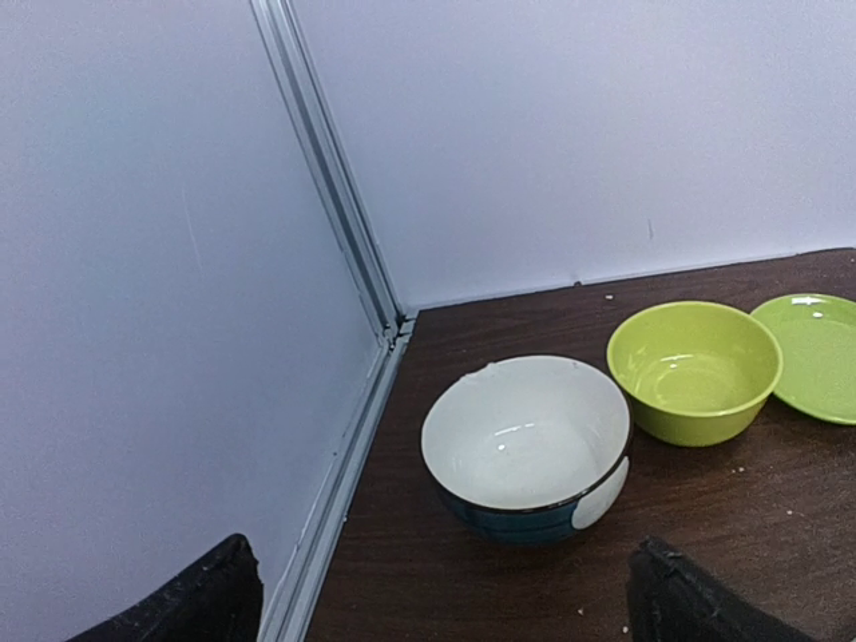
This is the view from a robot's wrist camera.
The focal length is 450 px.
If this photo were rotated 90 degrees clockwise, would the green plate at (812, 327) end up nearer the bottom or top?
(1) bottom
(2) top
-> 1
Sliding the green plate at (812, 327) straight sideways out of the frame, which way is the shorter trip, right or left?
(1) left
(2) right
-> 2
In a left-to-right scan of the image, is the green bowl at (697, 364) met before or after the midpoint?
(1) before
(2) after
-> 2
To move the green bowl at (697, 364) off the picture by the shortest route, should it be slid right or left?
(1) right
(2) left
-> 1
